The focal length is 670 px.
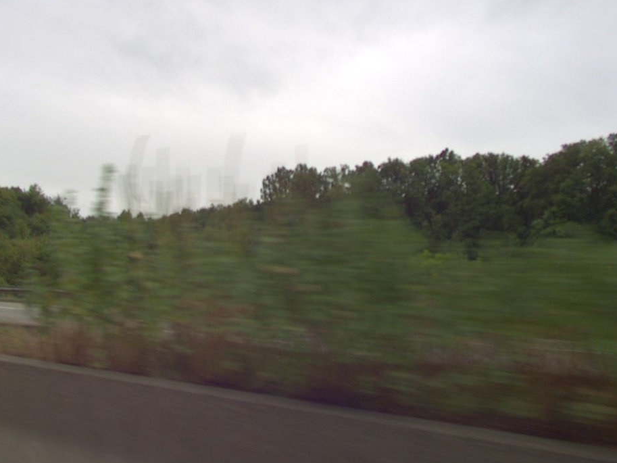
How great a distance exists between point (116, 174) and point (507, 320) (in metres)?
2.46

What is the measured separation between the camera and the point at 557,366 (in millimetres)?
2666

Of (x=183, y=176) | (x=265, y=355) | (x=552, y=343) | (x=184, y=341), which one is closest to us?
(x=552, y=343)

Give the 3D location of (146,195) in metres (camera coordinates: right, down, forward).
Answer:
(-1.02, -0.22, 4.13)

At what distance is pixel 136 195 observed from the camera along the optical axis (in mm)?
4085

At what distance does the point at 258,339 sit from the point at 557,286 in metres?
14.3

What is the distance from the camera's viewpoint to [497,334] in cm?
275

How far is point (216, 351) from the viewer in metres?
13.2

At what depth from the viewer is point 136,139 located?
4130 millimetres

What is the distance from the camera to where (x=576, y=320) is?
2670mm

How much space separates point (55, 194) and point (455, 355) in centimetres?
277

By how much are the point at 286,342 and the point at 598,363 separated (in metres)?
13.7

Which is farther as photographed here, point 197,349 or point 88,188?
point 197,349

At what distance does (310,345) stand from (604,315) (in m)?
12.9

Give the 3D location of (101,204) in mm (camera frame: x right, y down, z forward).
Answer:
(-1371, -176, 4308)

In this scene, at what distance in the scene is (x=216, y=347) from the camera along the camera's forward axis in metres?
14.0

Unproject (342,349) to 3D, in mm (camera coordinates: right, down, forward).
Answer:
(682, 2448, 14615)

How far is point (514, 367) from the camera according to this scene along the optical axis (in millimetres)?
2543

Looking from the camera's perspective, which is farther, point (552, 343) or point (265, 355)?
point (265, 355)

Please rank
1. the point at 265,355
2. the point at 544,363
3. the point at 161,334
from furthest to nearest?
1. the point at 161,334
2. the point at 265,355
3. the point at 544,363

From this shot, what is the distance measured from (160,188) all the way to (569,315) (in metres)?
2.47

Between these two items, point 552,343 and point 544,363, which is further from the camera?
point 544,363

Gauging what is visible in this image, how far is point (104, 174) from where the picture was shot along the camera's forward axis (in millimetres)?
4165
